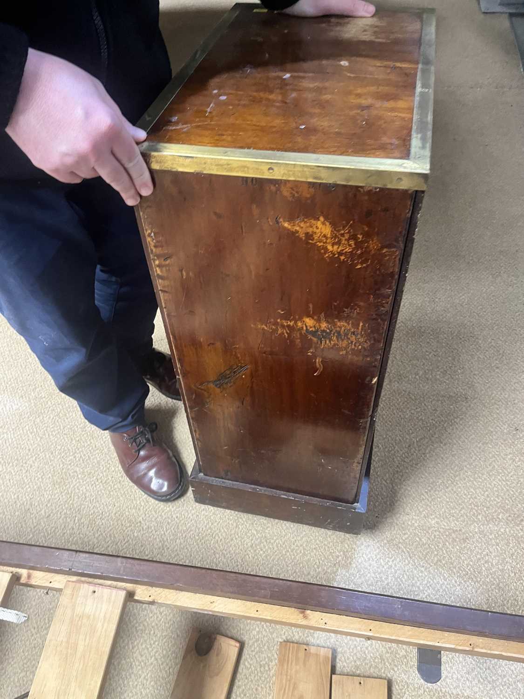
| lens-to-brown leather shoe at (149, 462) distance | 1.5 metres |
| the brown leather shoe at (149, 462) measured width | 0.1 metres |
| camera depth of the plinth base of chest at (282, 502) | 1.4 metres |
